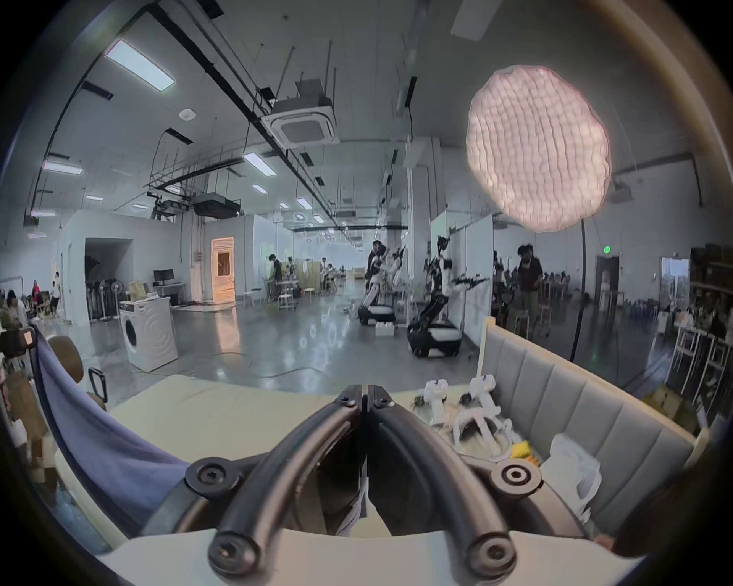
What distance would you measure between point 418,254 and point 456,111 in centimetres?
415.0

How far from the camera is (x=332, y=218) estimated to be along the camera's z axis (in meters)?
7.345

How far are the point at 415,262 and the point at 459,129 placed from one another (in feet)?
13.909

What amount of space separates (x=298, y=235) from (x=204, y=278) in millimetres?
3817

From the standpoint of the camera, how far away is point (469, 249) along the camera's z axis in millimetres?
3125

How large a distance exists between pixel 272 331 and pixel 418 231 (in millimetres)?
4567

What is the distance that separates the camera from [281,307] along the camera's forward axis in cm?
570.6

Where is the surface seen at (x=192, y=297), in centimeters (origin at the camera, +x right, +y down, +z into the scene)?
(-590.6, 13.6, 580.0)

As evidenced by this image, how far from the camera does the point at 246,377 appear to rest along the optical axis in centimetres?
202.5

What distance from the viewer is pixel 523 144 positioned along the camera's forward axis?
0.696 metres

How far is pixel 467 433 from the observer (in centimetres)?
69.5

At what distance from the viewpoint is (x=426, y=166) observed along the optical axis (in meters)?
5.608

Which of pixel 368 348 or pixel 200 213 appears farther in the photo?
pixel 200 213

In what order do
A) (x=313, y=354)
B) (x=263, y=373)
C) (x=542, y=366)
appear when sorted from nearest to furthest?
(x=542, y=366) < (x=263, y=373) < (x=313, y=354)

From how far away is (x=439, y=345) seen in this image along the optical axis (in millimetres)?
2573

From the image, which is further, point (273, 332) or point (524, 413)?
point (273, 332)

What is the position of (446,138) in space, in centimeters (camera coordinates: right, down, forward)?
(246.7, -477.3, 526.3)

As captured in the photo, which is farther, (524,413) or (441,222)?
(441,222)

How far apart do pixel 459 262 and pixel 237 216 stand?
6942 millimetres

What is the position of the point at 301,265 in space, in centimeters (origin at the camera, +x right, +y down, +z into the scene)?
(-213.8, -92.0, 686.2)

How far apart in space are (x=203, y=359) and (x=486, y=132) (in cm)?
366.4

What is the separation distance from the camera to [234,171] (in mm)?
5888

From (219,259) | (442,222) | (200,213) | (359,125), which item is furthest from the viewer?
(219,259)
